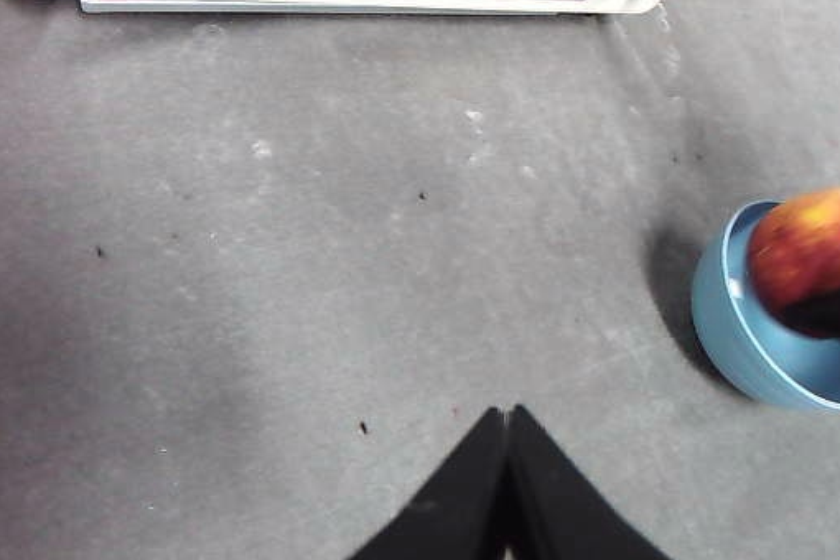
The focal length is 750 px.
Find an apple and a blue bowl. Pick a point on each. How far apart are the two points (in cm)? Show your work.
Apple: pixel (827, 241), depth ≈ 34.5 cm
Blue bowl: pixel (771, 378), depth ≈ 37.1 cm
Offset across the image ≈ 7.0 cm
Depth offset = 37.1 - 34.5 = 2.6 cm
Distance = √(offset across the image² + depth offset²) = √(7.0² + 2.6²) = 7.5 cm
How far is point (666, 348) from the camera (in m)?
0.420
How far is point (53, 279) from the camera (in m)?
0.286
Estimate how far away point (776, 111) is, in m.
0.588
